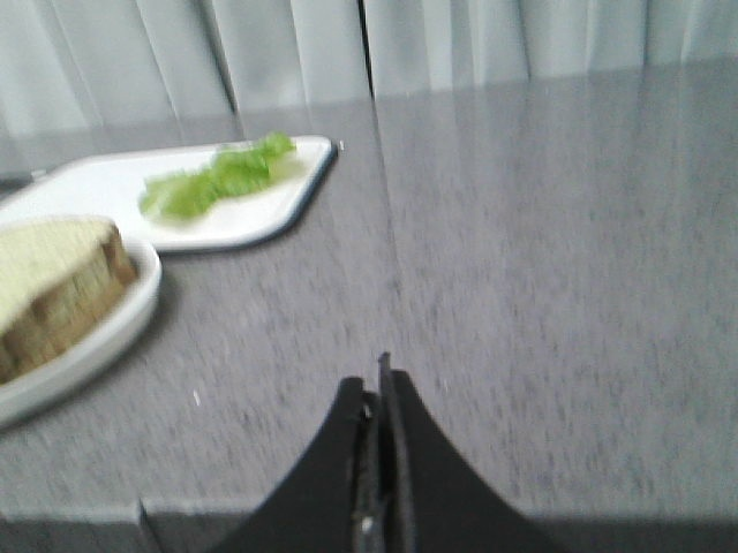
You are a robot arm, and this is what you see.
- From the viewpoint of this shot, is the point at (227, 357) under 50 cm away?
- Yes
- What's the distance from my viewpoint to the point at (438, 351), in centimeters? No need to be exact.
- 27 cm
- Less than 30 cm between the lens and the point at (217, 40)?
- No
- The point at (157, 234) closer than 95 cm to the lens?
- Yes
- From the camera's point of view, which is nearer: the point at (99, 184) or the point at (276, 466)?
- The point at (276, 466)
- The point at (326, 356) — depth, in centimeters? No need to be exact.
- 27 cm
